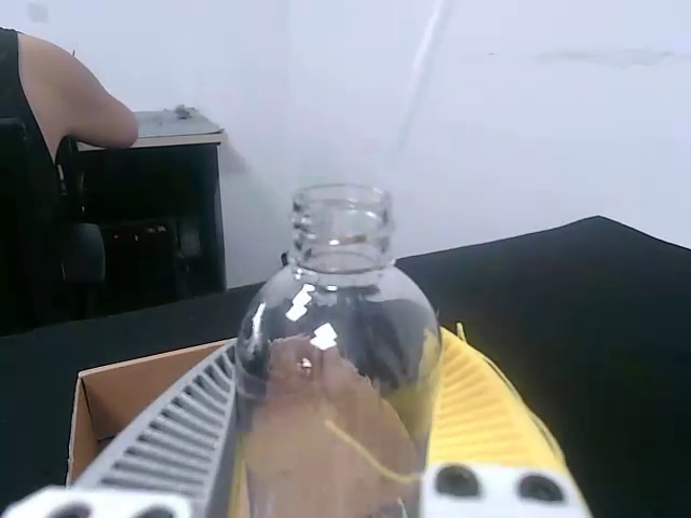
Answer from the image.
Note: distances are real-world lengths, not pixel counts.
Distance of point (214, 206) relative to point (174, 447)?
178.6 cm
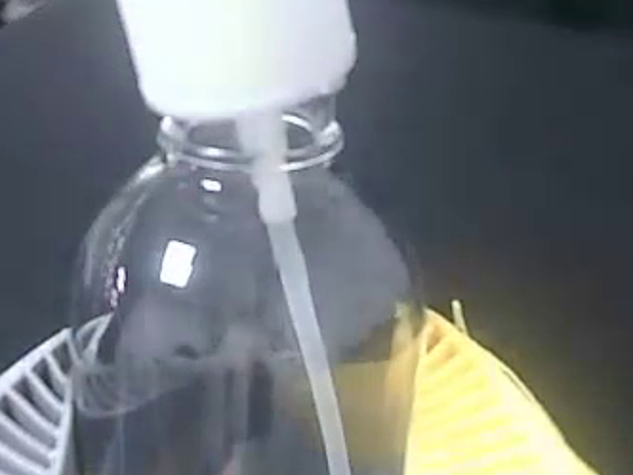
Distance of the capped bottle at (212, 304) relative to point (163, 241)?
0.9 cm
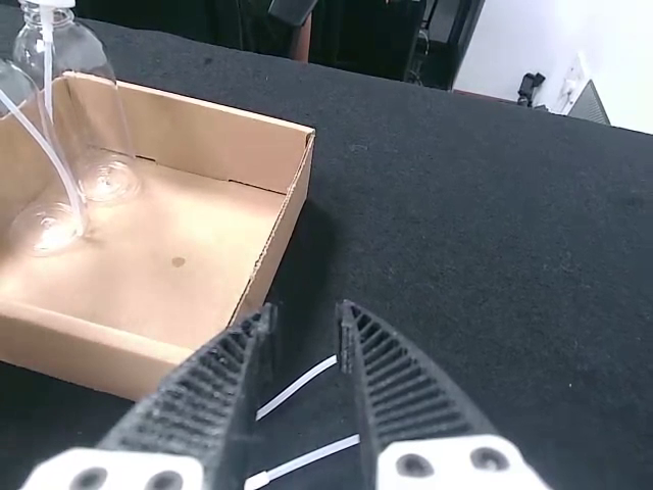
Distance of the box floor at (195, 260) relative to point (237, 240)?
3.1 cm
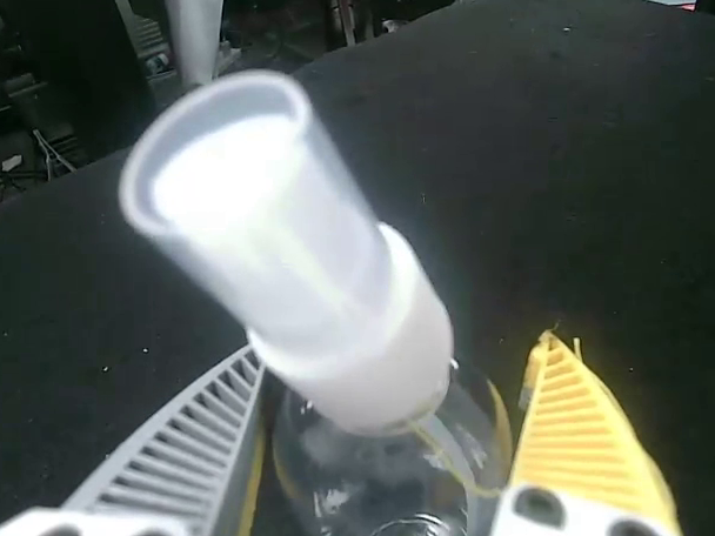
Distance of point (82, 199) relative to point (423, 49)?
28.9 cm
